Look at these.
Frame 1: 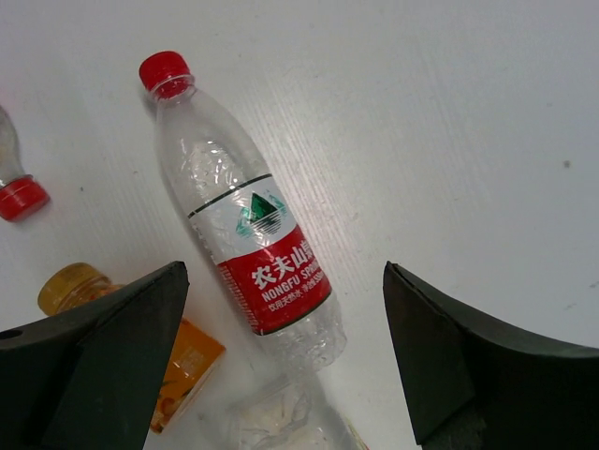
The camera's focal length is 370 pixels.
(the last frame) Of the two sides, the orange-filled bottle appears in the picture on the left.
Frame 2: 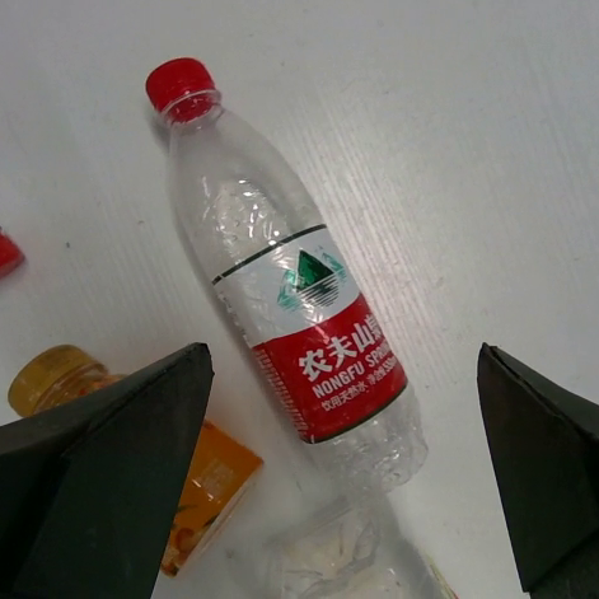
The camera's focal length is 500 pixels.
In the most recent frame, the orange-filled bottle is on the left.
